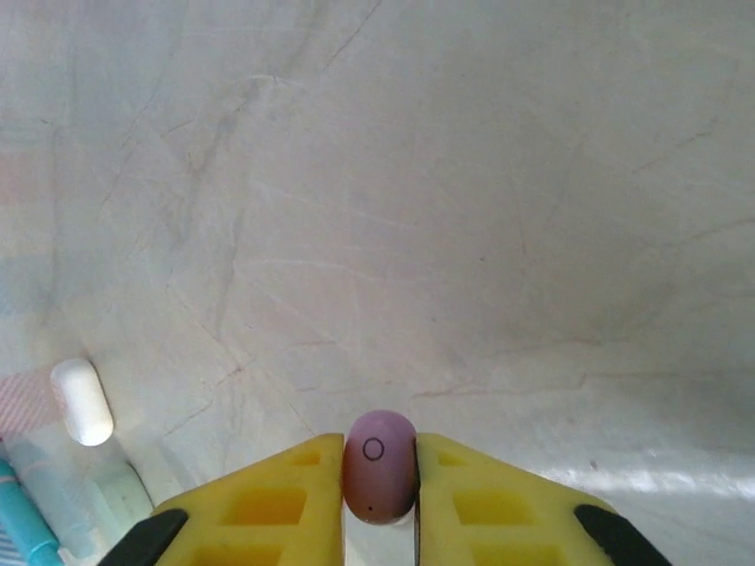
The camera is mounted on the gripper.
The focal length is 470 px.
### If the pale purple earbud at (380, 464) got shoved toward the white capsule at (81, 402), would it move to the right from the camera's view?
No

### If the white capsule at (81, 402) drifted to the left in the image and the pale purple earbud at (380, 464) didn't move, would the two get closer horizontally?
No

